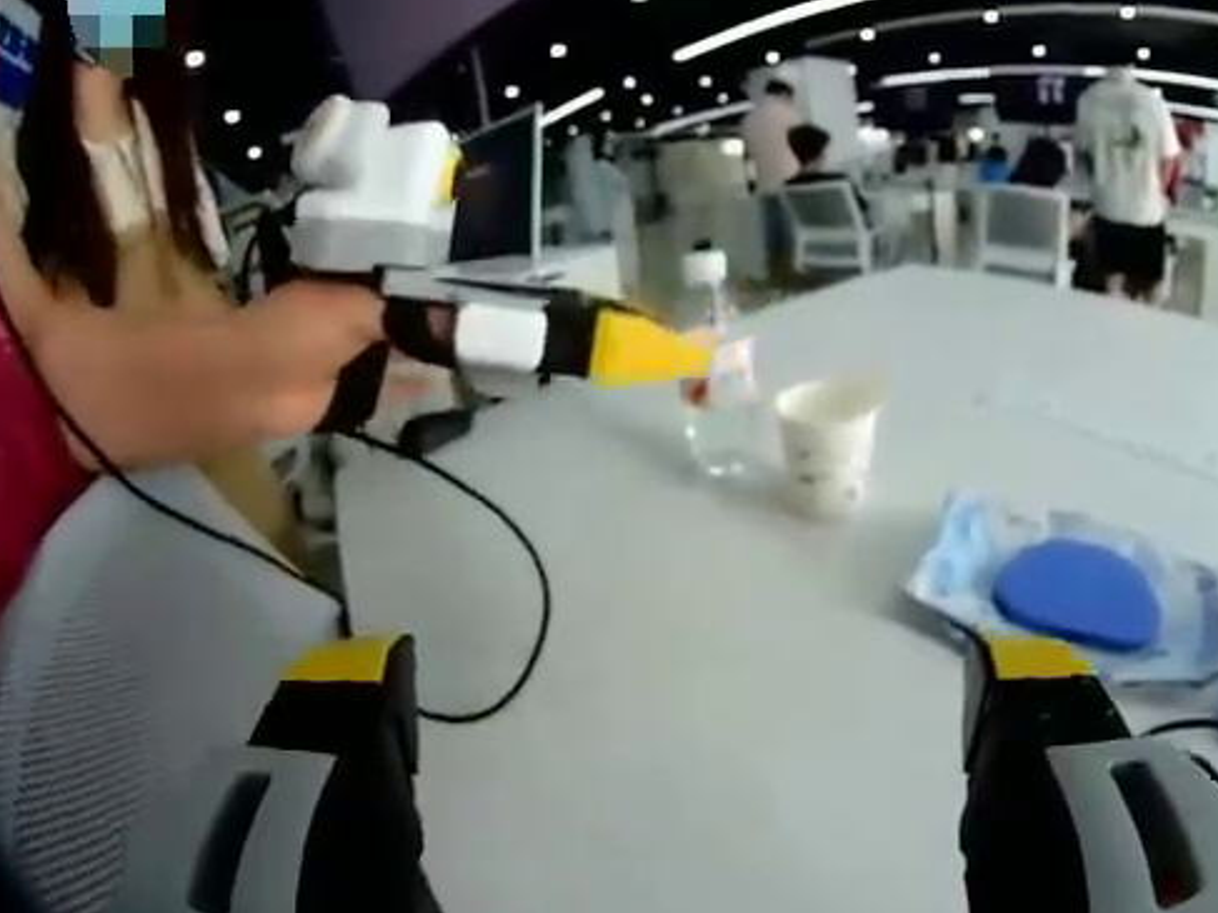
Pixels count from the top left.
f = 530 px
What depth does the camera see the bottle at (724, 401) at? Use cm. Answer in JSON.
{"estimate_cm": 40.1}

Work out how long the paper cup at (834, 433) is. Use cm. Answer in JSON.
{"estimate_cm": 9.7}

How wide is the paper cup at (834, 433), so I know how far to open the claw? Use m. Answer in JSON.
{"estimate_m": 0.058}

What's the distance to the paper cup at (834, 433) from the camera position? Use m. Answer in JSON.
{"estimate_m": 0.322}

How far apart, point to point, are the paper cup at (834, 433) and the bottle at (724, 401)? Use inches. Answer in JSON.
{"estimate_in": 4.1}

